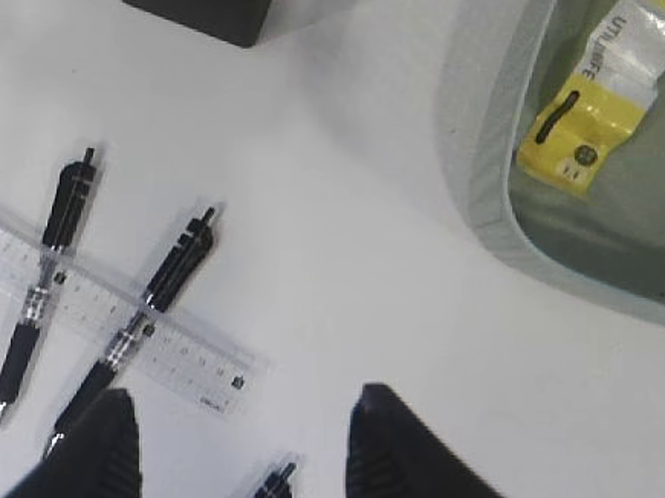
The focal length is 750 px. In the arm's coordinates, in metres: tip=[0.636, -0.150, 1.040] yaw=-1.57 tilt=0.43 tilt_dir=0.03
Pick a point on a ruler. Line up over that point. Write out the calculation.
Ruler: pixel (204, 367)
Where the gripper would land: (237, 301)
Gap right in the picture ≈ -0.016 m
Gap up in the picture ≈ -0.030 m
Picture right, in the arm's axes = (cos(yaw), sin(yaw)) = (cos(-1.57), sin(-1.57)) = (0.001, -1.000)
Picture up, in the arm's axes = (-sin(yaw), cos(yaw)) = (1.000, 0.001)
Move = gap right · picture right + gap up · picture up = -0.016 · (0.001, -1.000) + (-0.030) · (1.000, 0.001) = (-0.030, 0.016) m
New position = tip + move = (0.636, -0.150) + (-0.030, 0.016) = (0.606, -0.134) m
Length of the move = √((-0.030)² + 0.016²) = 0.034 m
Lined up before the move (within 0.02 m)? 0.034 ≥ 0.02, so no
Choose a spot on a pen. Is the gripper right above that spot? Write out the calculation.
Pen: pixel (78, 173)
Where the gripper would land: (237, 301)
Gap right in the picture ≈ -0.078 m
Gap up in the picture ≈ 0.064 m
Picture right, in the arm's axes = (cos(yaw), sin(yaw)) = (cos(-1.57), sin(-1.57)) = (0.001, -1.000)
Picture up, in the arm's axes = (-sin(yaw), cos(yaw)) = (1.000, 0.001)
Move = gap right · picture right + gap up · picture up = -0.078 · (0.001, -1.000) + 0.064 · (1.000, 0.001) = (0.064, 0.078) m
New position = tip + move = (0.636, -0.150) + (0.064, 0.078) = (0.700, -0.072) m
Length of the move = √(0.064² + 0.078²) = 0.101 m
Lined up (within 0.02 m)? 0.101 ≥ 0.02, so no
